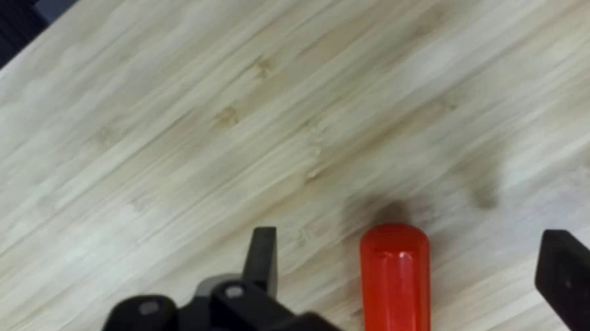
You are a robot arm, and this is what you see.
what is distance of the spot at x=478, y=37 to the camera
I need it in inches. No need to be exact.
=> It's roughly 7 in from the lens.
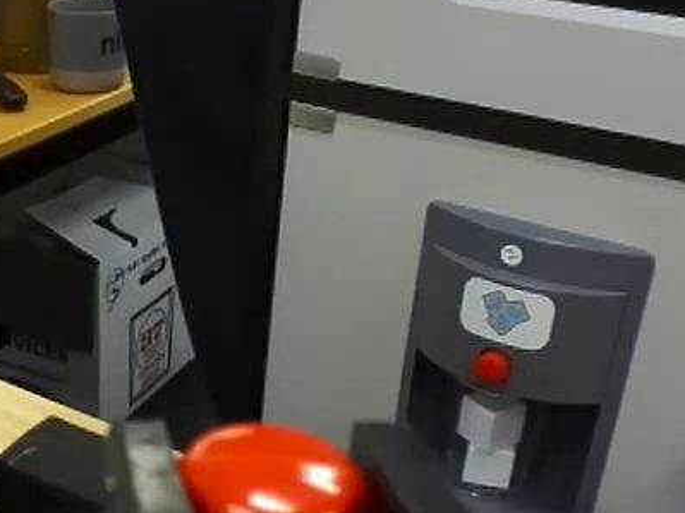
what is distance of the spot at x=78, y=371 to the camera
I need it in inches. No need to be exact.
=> It's roughly 76 in from the lens.
